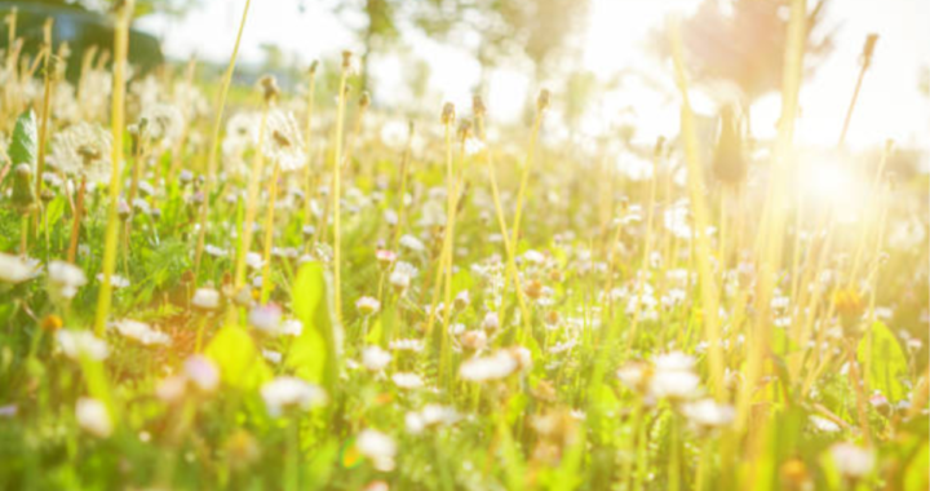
Give your best guess for how wide the green leaf @ (315, 328) is.
=> 1.8cm
Which is the closer of the two, the plant stem @ (337, 190) or the small white blossom @ (291, 394)?
=> the small white blossom
Can you estimate how long the small white blossom @ (291, 394) is?
=> 2.0cm
